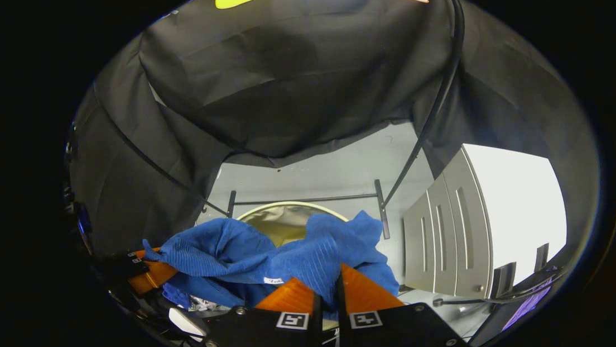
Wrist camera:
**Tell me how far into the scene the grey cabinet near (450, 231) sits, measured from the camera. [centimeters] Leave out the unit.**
33.1

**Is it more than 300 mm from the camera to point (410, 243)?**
Yep

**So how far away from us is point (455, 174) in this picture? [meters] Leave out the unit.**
0.340

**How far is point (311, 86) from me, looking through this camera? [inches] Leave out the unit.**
31.4

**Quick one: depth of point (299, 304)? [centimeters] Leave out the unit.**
7.0

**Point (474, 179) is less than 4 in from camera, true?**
Nope

